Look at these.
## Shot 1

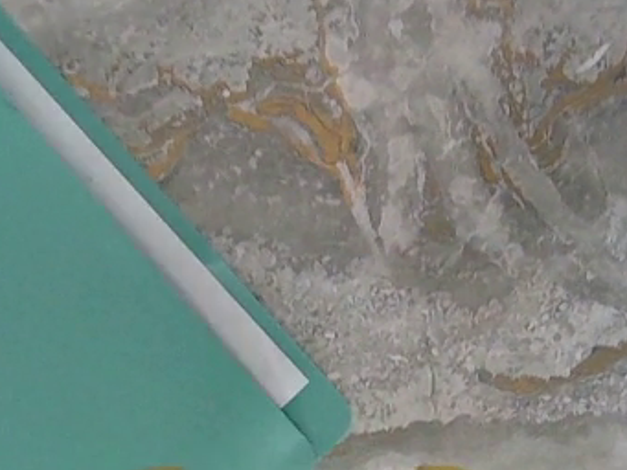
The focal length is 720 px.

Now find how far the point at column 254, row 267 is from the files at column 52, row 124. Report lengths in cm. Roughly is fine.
6 centimetres
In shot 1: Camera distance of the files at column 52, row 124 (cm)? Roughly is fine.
16 centimetres
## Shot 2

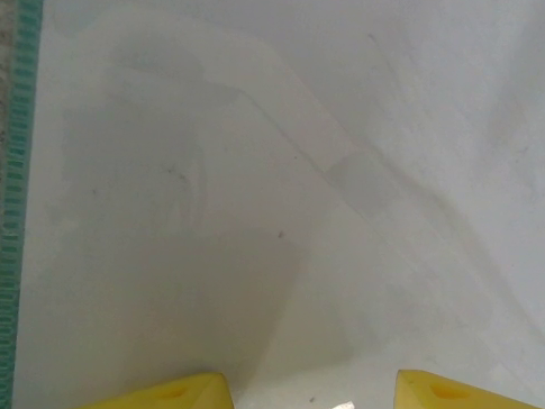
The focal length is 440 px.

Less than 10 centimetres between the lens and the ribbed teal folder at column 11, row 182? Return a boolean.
true
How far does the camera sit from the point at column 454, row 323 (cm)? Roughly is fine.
11 centimetres
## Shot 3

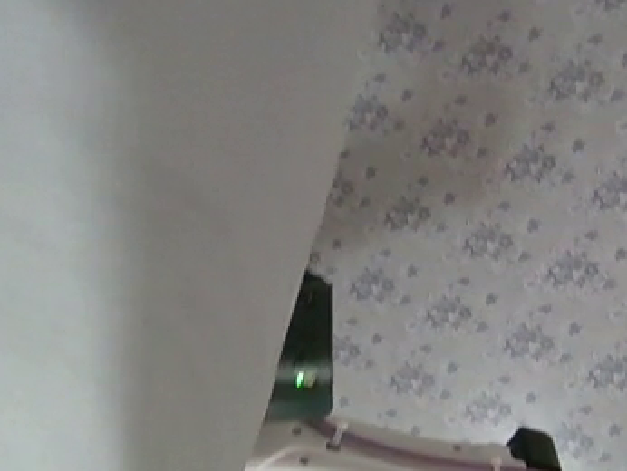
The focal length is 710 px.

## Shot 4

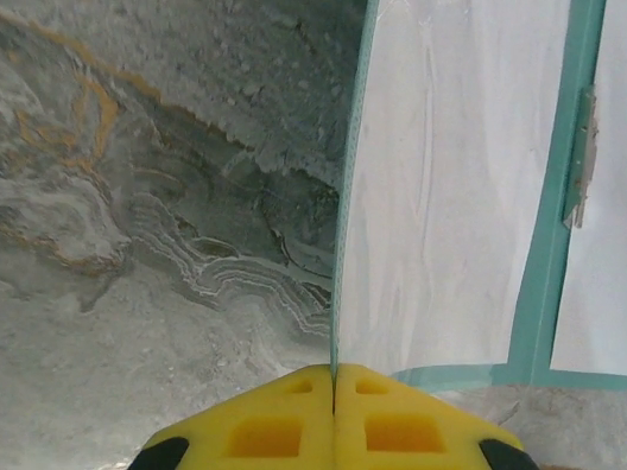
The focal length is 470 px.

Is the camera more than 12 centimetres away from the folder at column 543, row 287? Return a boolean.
true
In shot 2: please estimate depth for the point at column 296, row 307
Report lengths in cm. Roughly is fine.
9 centimetres
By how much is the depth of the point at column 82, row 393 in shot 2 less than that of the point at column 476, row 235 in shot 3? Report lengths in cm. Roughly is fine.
69 centimetres
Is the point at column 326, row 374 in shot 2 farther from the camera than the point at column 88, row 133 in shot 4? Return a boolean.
false
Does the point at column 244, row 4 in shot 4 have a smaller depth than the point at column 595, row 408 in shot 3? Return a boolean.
true
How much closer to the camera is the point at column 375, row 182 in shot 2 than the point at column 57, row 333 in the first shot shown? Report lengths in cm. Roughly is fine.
6 centimetres
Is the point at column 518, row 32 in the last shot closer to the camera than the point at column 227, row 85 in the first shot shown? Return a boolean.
false
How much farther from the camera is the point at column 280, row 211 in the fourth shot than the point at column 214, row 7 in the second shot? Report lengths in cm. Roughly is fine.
9 centimetres
